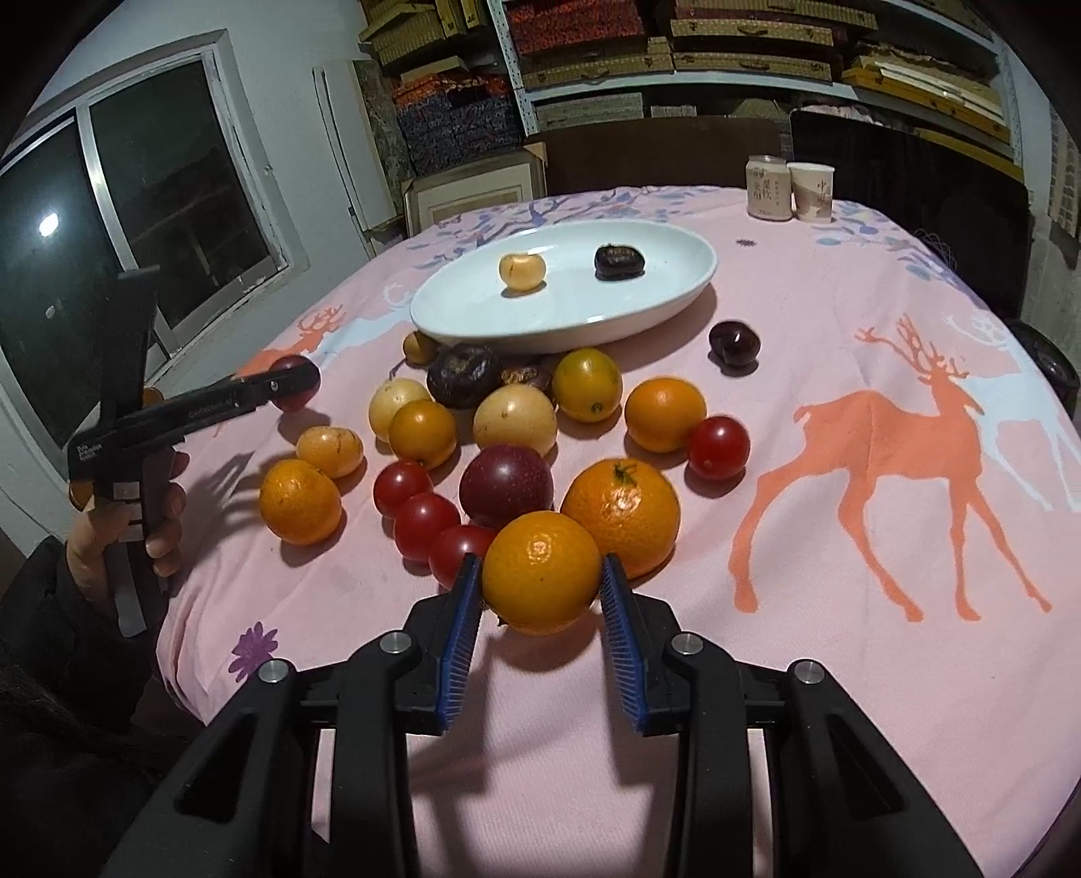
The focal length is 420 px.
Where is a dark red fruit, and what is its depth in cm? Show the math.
Position in the image: (508, 479)
Opposite edges: (460, 501), (547, 466)
Size in the image = √((547 − 460)² + (501 − 466)²) = 94 px
True size ≈ 3.9 cm
Distance = focal length × true size / size in the image = 420 × 3.9 / 94 = 17.4 cm
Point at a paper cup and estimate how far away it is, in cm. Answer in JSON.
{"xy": [812, 181], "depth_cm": 37.3}
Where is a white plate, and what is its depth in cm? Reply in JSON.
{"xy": [463, 303], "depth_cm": 36.1}
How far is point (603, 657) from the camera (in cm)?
13.0
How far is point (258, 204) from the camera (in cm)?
101.9
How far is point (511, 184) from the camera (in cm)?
128.1
